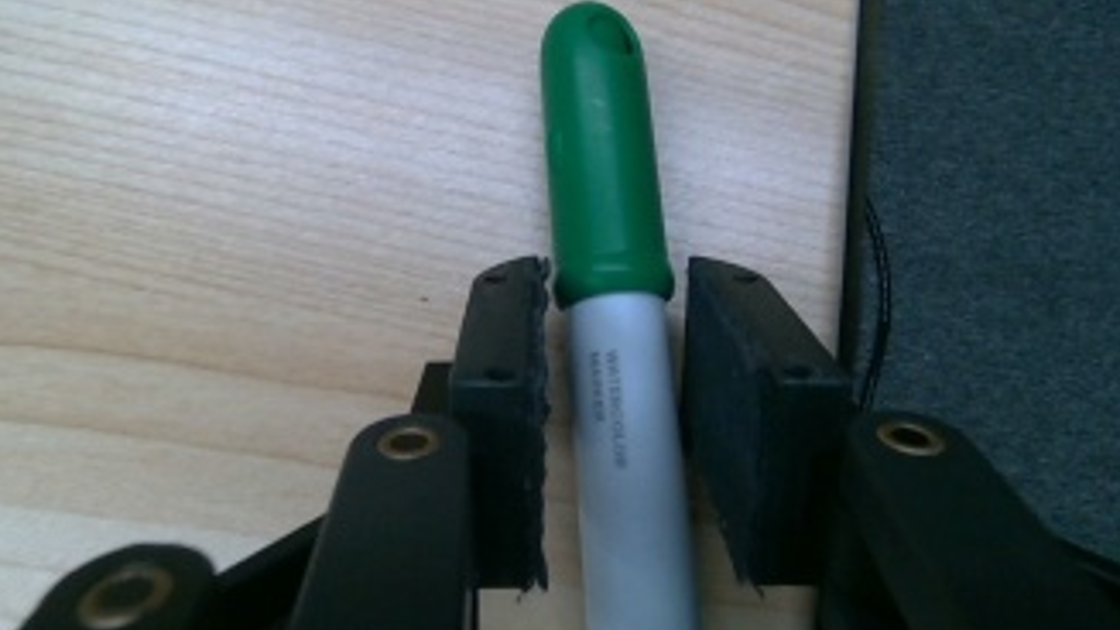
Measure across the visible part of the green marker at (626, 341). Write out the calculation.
Real size ~ 1.1 cm
Edges: (574, 345), (666, 338)
Size in the image = sqrt((666 - 574)**2 + (345 - 338)**2) = 92 px
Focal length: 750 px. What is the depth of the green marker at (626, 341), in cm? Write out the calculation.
Distance = focal length * real size / size in the image = 750 * 1.1 / 92 = 9.0 cm
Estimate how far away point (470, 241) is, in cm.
11.8
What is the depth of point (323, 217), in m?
0.12
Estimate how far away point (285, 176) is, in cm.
12.0
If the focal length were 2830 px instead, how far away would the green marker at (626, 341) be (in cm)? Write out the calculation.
Distance = focal length * real size / size in the image = 2830 * 1.1 / 92 = 33.8 cm
